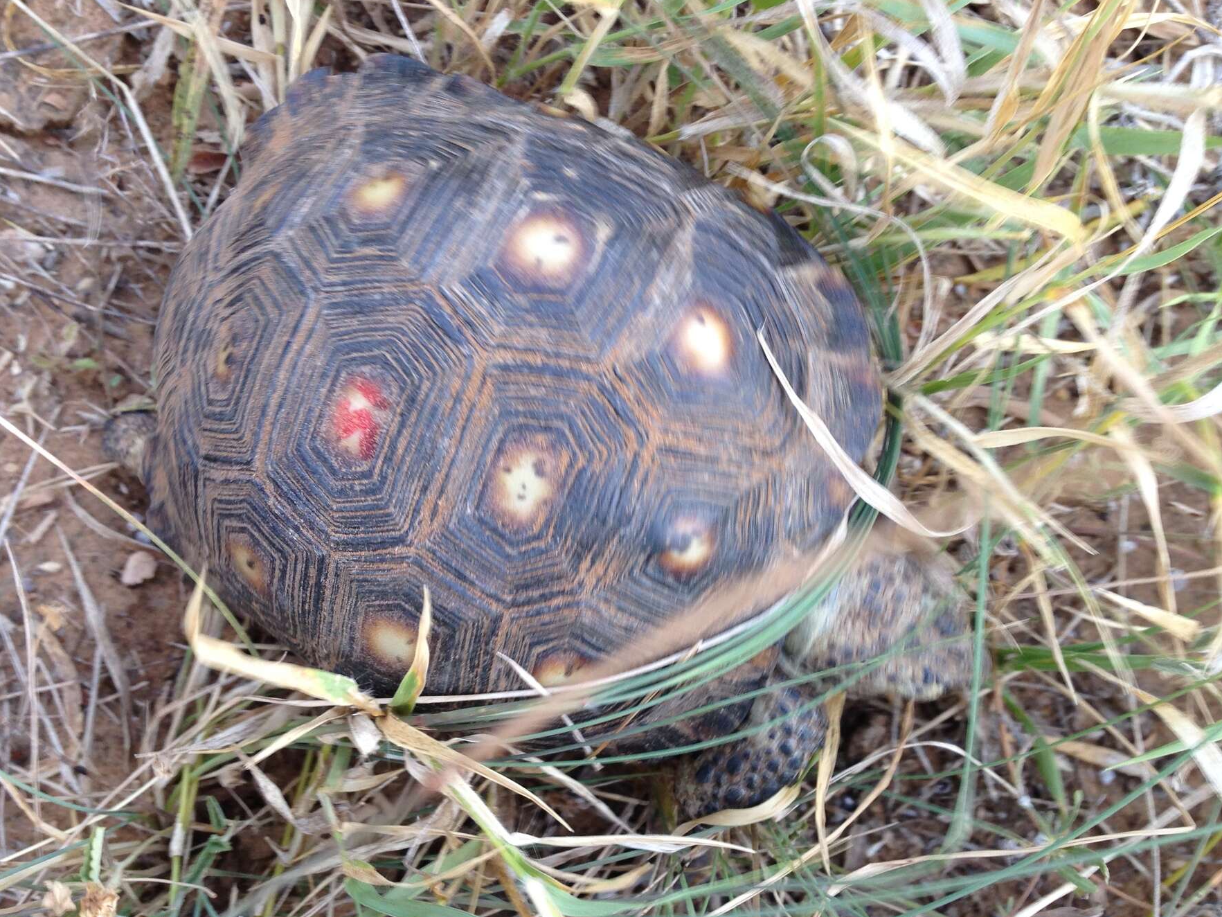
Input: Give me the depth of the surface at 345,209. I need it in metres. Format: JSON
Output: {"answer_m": 0.283}
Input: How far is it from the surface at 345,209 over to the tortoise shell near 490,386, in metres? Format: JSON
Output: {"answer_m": 0.059}
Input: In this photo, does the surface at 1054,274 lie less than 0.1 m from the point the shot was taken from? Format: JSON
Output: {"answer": false}
